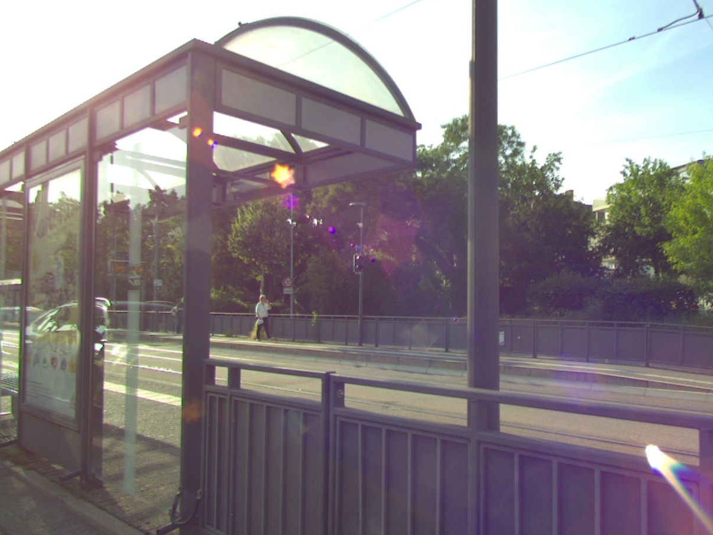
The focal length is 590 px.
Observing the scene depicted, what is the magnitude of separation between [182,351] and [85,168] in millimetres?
18311

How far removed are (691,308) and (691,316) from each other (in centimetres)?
38

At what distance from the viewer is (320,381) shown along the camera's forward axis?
41.0 feet

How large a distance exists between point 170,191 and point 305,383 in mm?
5942

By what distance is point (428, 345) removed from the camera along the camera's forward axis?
56.0 ft

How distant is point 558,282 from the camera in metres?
27.1

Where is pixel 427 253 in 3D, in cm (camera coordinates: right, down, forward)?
(372, -67, 3032)

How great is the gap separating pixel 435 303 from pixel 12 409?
86.1ft

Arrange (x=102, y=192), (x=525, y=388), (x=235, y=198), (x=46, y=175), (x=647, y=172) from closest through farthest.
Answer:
(x=102, y=192) → (x=46, y=175) → (x=235, y=198) → (x=525, y=388) → (x=647, y=172)

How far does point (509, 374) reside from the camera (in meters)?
11.9

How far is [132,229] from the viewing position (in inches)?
145

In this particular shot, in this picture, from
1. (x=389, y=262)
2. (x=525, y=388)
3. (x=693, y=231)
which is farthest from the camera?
(x=389, y=262)

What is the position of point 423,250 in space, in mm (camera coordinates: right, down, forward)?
(3549, -855, 30321)

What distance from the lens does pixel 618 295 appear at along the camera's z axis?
22821 millimetres

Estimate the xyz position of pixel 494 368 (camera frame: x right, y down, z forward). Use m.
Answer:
(2.93, 2.07, 12.17)

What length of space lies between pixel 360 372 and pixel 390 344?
13.2 feet

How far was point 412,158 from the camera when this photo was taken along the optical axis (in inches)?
173

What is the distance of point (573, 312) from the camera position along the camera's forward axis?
84.9ft

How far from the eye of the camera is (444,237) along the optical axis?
96.2ft

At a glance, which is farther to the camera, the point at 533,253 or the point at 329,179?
the point at 533,253

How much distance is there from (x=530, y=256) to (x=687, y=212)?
9.01 meters

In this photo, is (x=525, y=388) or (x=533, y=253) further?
(x=533, y=253)
